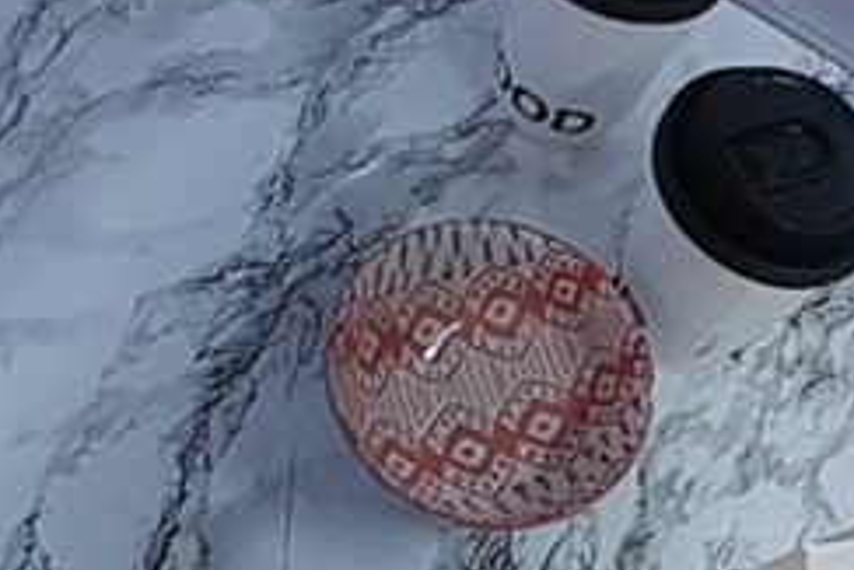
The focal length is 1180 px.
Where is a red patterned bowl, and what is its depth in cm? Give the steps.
Position in the image: (491, 351)
Edge pixels: (488, 222), (488, 526)
Span in the image = 526 - 222 = 304 px
Real span ≈ 11.1 cm
Distance from the camera = focal length * real span / span in the image = 1180 * 11.1 / 304 = 43.1 cm
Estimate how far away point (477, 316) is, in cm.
45.7
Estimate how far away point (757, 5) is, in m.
0.630
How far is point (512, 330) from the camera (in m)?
0.459
